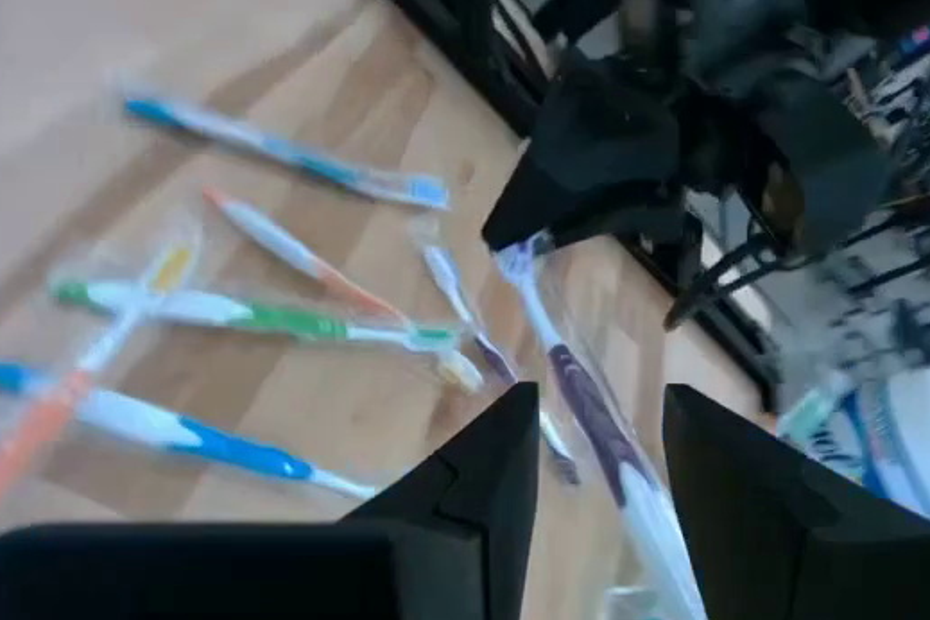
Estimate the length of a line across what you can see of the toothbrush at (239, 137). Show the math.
Physical size: about 18.7 cm
Endpoints: (125, 103), (449, 201)
Apparent size = sqrt((449 - 125)^2 + (201 - 103)^2) = 338 px
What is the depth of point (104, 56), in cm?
27.4
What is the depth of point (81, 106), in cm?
25.8
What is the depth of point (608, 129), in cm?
21.8
